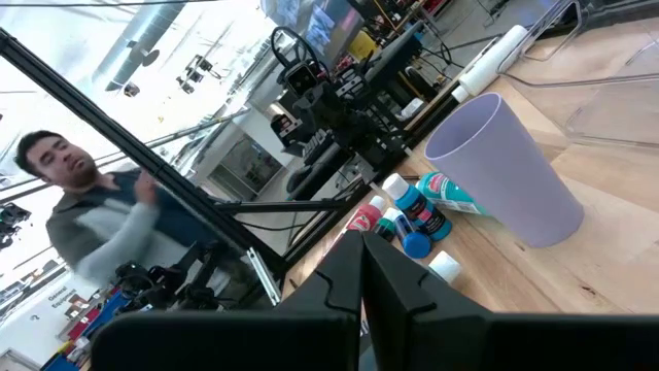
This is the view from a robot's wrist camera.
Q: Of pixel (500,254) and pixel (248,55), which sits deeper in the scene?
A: pixel (248,55)
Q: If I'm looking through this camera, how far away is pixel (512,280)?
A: 29.5 centimetres
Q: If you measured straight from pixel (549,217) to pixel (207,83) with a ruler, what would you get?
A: 447.6 centimetres
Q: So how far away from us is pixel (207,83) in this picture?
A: 419.0 centimetres
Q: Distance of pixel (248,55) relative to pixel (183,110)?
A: 108.1 centimetres
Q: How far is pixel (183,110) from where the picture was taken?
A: 421.5 centimetres
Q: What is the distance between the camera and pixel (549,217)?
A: 27.6 centimetres
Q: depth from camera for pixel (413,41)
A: 110.1 centimetres
